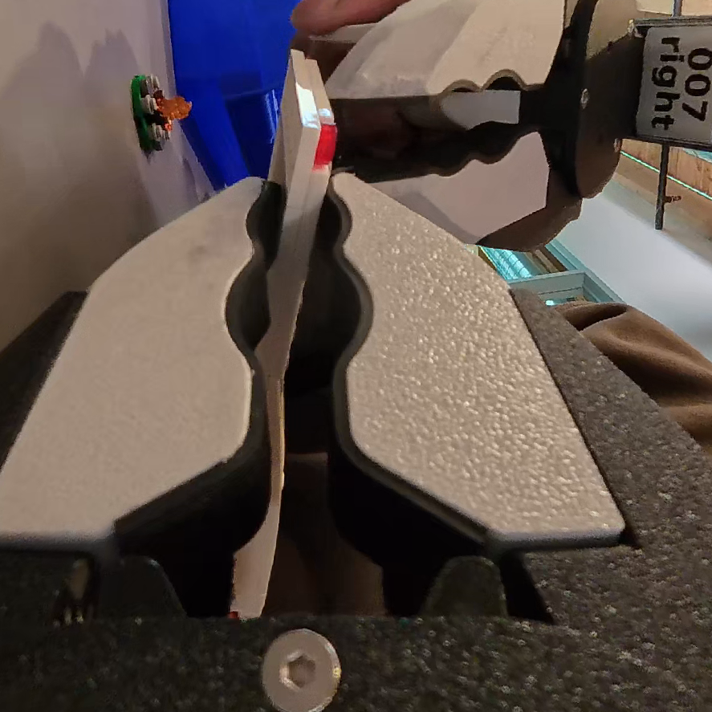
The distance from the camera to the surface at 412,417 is 0.078 m.
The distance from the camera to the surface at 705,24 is 0.205 m.
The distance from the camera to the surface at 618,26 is 0.205 m.
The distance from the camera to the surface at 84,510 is 0.067 m.
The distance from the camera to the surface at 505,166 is 0.180 m.
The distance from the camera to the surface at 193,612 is 0.138 m.
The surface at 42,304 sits 0.139 m from the camera.
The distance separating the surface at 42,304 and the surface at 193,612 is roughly 0.071 m.
